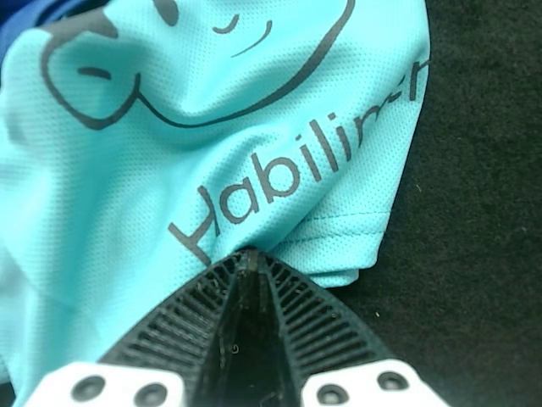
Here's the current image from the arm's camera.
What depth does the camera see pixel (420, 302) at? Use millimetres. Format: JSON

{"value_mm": 136}

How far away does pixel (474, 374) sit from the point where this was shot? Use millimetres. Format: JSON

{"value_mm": 131}

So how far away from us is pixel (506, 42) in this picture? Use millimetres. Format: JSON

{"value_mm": 141}

